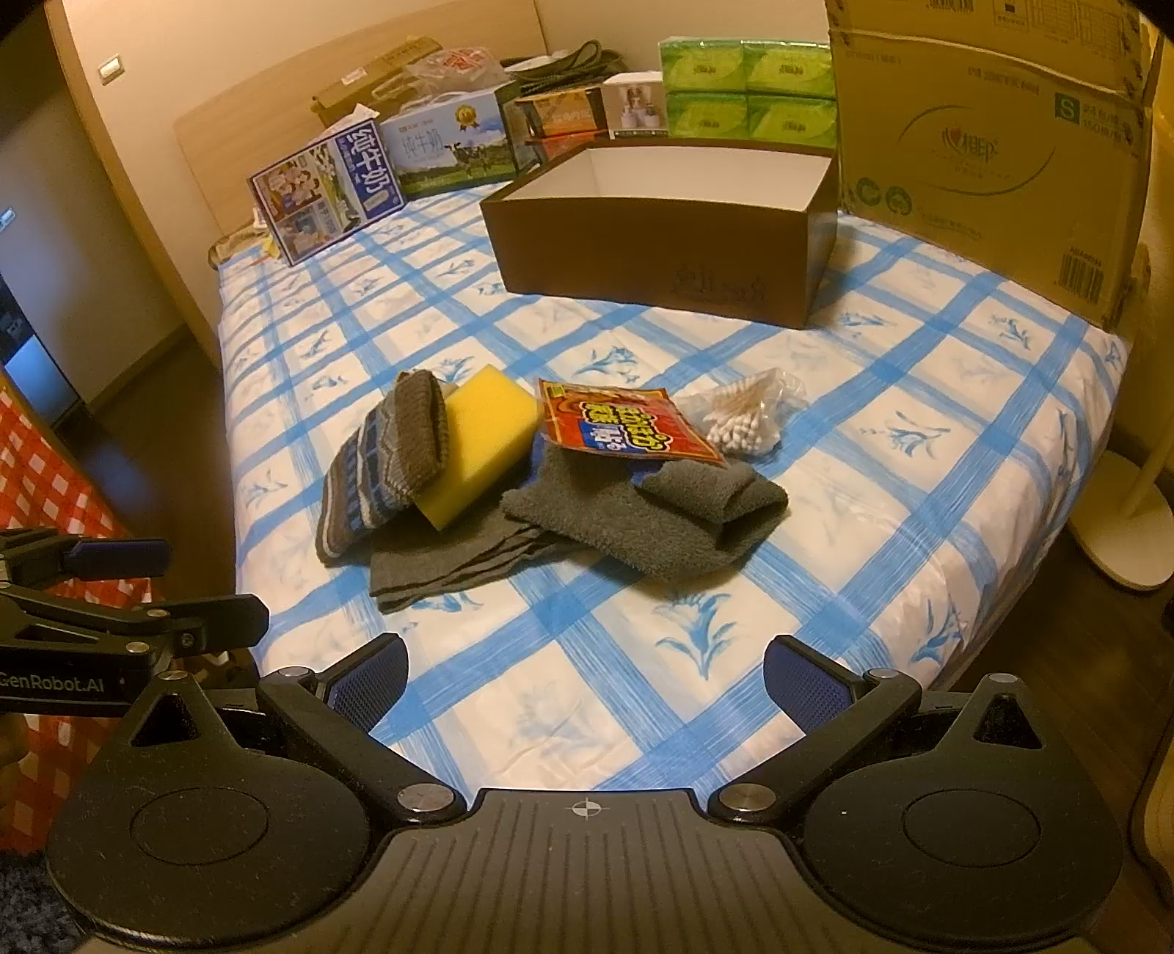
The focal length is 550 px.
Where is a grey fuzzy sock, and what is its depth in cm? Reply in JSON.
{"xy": [695, 518], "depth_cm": 30.5}
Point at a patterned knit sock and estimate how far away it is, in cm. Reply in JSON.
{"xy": [397, 452], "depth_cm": 33.6}
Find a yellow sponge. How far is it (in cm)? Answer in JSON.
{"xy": [495, 415], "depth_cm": 36.7}
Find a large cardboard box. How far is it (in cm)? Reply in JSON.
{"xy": [695, 227], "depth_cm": 43.0}
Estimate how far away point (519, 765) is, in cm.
26.6
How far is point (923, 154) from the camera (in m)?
0.46
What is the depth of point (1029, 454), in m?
0.32
